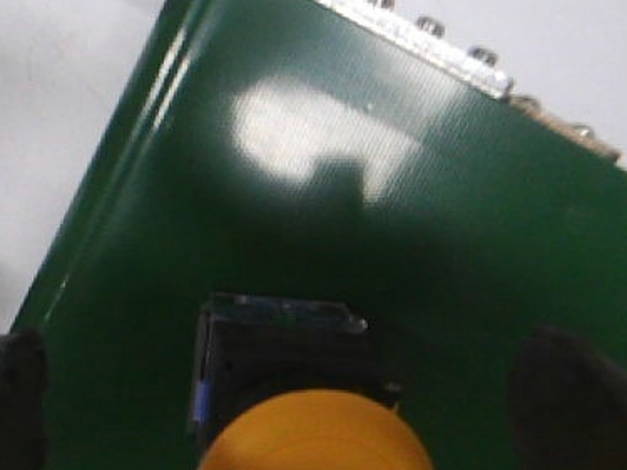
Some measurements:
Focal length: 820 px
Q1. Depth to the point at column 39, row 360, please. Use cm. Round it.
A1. 12 cm

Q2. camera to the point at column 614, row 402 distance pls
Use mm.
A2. 95 mm

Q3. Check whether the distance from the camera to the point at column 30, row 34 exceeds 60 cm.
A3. no

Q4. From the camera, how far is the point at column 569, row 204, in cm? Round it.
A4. 20 cm

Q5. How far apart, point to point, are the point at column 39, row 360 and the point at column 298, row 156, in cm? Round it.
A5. 9 cm

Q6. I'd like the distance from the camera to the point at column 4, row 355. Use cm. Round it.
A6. 11 cm

